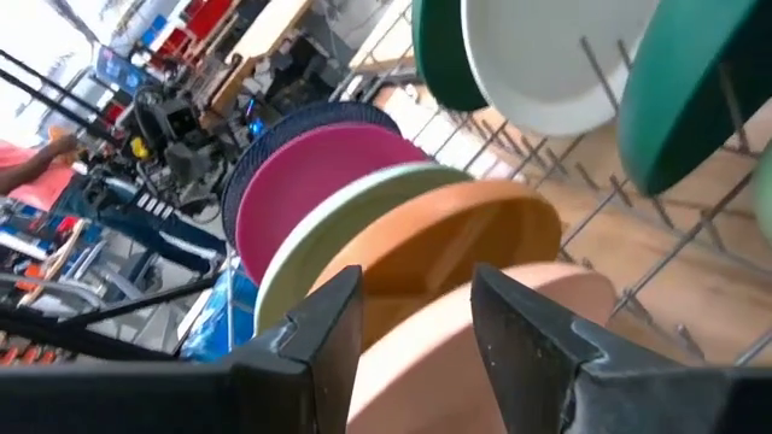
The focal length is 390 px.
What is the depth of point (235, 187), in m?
0.357
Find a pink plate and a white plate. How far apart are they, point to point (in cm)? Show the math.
Pink plate: pixel (341, 151), depth ~ 33.0 cm
White plate: pixel (539, 84), depth ~ 31.1 cm
Gap in the image plane ~ 16.7 cm
Depth gap = 33.0 - 31.1 = 1.9 cm
Total distance = sqrt(gap in the image plane**2 + depth gap**2) = sqrt(16.7**2 + 1.9**2) = 16.8 cm
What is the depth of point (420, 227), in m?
0.174
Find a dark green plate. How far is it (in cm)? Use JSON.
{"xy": [706, 34], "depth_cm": 14.3}
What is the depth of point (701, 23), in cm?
14.3
